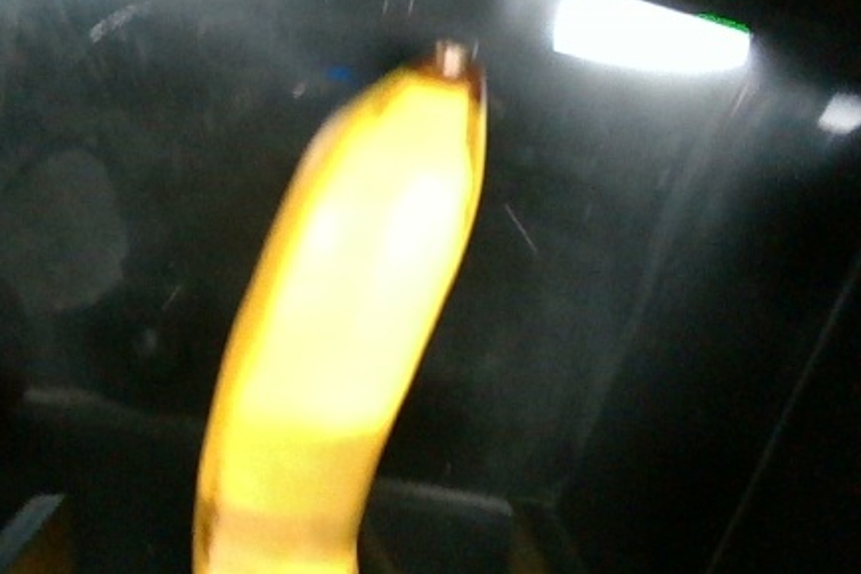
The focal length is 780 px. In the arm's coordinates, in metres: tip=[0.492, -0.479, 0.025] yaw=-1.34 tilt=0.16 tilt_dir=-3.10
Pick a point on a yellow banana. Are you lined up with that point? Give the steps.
Yellow banana: at (361, 256)
Spot straight below the gripper: (290, 545)
Error right in the image ≈ 0.017 m
Error up in the image ≈ 0.066 m
Image right, in the arm's axes = (cos(yaw), sin(yaw)) = (cos(-1.34), sin(-1.34)) = (0.229, -0.973)
Image up, in the arm's axes = (-sin(yaw), cos(yaw)) = (0.973, 0.229)
Move = error right * image right + error up * image up = 0.017 * (0.229, -0.973) + 0.066 * (0.973, 0.229) = (0.068, -0.001) m
Target = tip + move = (0.492, -0.479) + (0.068, -0.001) = (0.560, -0.480) m
Distance to move = sqrt(0.068^2 + (-0.001)^2) = 0.068 m
Lined up (within 0.02 m)? 0.068 >= 0.02, so no
